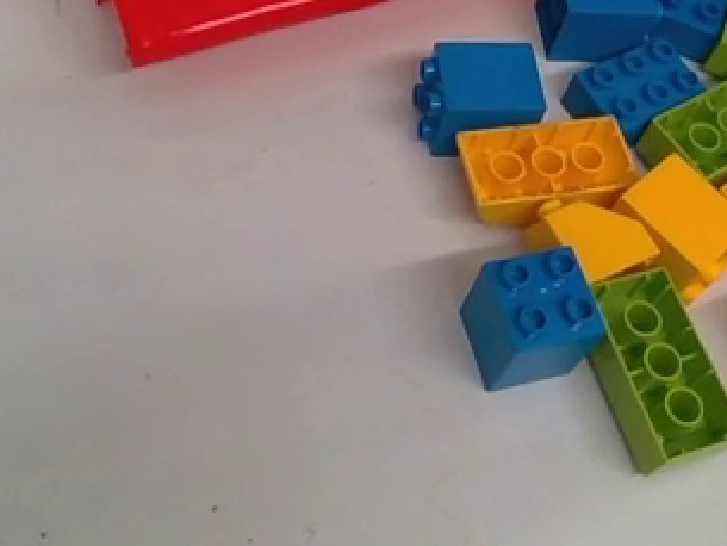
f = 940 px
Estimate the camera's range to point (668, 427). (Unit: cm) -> 30.3
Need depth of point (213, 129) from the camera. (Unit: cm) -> 35.4
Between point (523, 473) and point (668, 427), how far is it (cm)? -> 4.9
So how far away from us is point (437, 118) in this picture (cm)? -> 34.8
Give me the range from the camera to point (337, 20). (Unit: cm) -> 38.4
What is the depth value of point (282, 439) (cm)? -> 30.5
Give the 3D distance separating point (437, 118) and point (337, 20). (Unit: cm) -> 7.1
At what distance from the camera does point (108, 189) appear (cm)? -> 33.7
